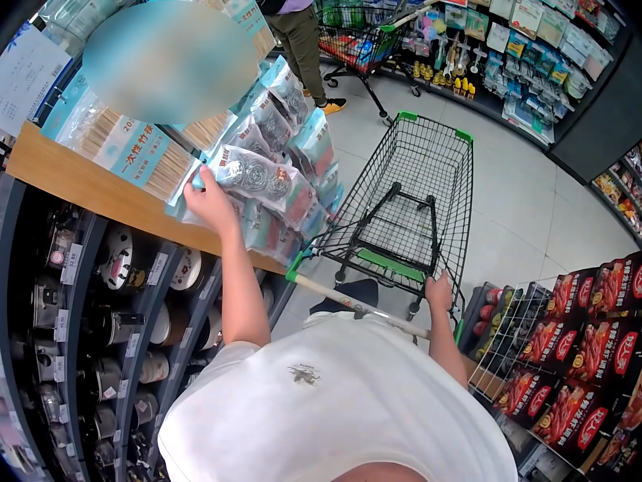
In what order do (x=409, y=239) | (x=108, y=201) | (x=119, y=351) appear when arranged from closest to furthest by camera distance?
(x=108, y=201)
(x=119, y=351)
(x=409, y=239)

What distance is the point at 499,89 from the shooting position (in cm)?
129.4

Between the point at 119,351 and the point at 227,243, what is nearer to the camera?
the point at 227,243

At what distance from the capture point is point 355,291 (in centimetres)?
94.2

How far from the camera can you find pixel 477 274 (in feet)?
4.532

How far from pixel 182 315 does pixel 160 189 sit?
623 mm

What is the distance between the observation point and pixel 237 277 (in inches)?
16.57

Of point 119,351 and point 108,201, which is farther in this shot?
point 119,351

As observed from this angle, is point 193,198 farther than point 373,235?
No

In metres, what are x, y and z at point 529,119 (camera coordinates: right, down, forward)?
(1.774, -1.046, 1.345)

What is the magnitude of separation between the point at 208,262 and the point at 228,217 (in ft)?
1.509

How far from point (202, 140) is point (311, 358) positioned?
0.385 m

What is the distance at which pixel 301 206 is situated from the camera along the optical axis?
85.0 cm

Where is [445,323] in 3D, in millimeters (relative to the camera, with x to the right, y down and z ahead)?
(310, 202, 537)

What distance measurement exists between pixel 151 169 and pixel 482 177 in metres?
1.845

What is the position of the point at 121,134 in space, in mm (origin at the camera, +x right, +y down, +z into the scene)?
(-270, -146, 232)

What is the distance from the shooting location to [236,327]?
0.412 meters

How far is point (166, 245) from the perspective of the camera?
0.588 m

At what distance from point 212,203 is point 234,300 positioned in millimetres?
176

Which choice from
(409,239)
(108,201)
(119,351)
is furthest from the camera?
(409,239)

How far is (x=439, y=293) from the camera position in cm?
60.3

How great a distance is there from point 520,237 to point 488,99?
116.5 centimetres

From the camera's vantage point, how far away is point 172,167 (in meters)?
0.350
